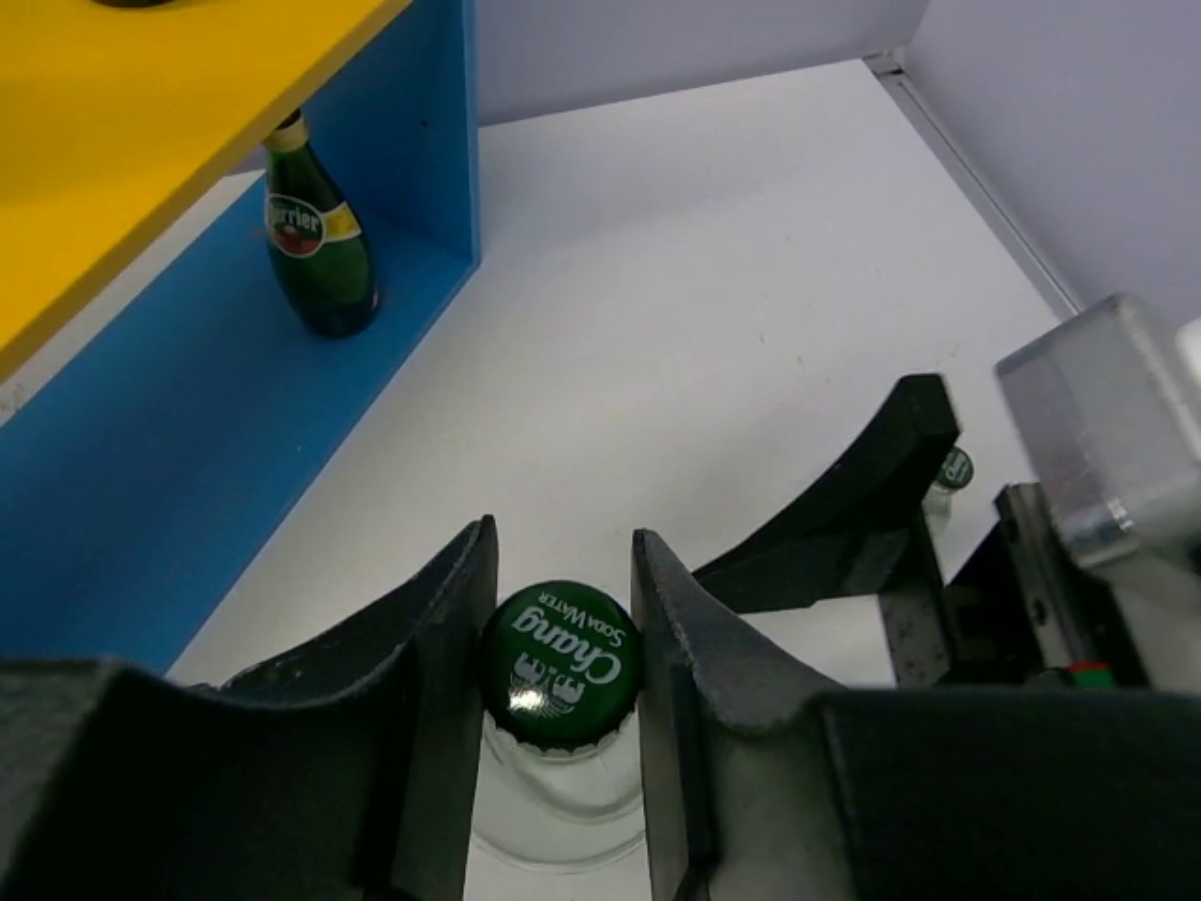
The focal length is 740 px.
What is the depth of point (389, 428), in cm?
55.5
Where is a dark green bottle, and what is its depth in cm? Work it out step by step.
Position in the image: (323, 267)
Endpoints: (271, 249), (350, 210)
Apparent span = sqrt((350 - 271)^2 + (249 - 210)^2) = 88 px
True span ≈ 5.9 cm
Distance from the camera = focal length * true span / apparent span = 740 * 5.9 / 88 = 49.6 cm
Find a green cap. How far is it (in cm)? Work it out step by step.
Position in the image: (560, 648)
Endpoints: (560, 580), (560, 749)
Apparent span = 749 - 580 = 169 px
True span ≈ 2.6 cm
Distance from the camera = focal length * true span / apparent span = 740 * 2.6 / 169 = 11.4 cm
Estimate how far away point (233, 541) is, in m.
0.50
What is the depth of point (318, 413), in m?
0.55
